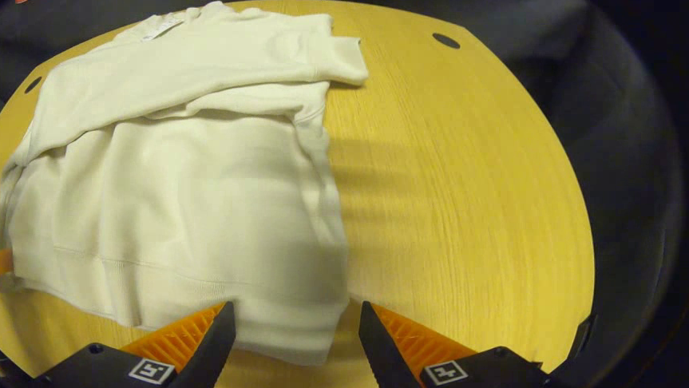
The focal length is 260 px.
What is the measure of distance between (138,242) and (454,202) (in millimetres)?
258

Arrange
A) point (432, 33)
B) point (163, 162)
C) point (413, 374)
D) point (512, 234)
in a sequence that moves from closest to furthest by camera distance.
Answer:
point (413, 374) < point (163, 162) < point (512, 234) < point (432, 33)

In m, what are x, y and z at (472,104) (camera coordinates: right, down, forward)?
(0.168, -0.128, 0.281)

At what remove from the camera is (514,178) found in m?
0.242

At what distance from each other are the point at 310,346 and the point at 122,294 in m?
0.141

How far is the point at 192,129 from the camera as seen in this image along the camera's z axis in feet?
0.622

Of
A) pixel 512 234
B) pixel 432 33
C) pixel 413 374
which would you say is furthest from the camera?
pixel 432 33

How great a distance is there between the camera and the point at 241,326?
0.133m

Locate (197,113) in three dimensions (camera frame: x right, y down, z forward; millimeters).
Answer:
(-133, -88, 199)

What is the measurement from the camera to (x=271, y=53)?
0.841 ft

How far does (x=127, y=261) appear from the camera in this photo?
0.418 ft

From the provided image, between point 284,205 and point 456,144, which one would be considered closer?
point 284,205

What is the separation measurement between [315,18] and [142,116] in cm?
28.9

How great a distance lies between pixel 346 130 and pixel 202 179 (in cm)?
13.2

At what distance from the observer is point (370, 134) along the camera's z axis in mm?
226

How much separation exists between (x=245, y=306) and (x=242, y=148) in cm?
13.3

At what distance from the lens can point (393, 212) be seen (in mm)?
196

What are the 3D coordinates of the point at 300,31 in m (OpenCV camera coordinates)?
(-0.048, -0.258, 0.286)

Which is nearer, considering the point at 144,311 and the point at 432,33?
the point at 144,311

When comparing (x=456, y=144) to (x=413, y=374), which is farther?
(x=456, y=144)

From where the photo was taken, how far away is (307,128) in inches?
8.18

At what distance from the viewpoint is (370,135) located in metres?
0.226

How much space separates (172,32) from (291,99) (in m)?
0.296
